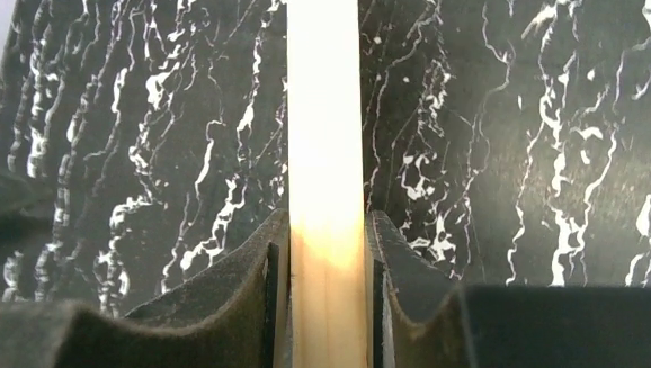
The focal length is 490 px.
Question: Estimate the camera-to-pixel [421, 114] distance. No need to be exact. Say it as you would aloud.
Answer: forty-four centimetres

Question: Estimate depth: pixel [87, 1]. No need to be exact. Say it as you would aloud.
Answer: sixty centimetres

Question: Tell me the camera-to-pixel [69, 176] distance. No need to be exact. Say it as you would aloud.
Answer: sixty centimetres

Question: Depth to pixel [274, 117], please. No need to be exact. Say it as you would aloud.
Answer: forty-nine centimetres

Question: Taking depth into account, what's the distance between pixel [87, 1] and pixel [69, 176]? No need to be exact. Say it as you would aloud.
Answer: twenty-one centimetres

